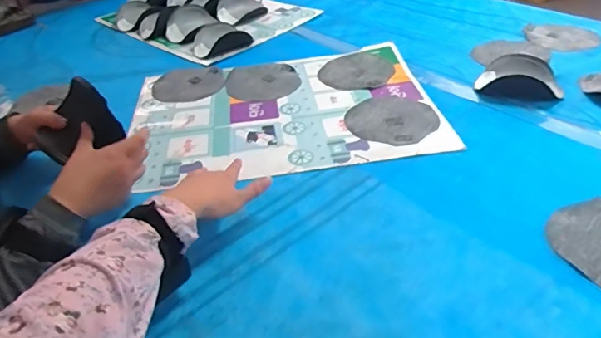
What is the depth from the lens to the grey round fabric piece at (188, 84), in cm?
98.7
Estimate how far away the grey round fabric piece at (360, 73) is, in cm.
96.1
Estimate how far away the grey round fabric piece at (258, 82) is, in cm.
94.6
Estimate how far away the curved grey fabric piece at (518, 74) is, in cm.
85.1
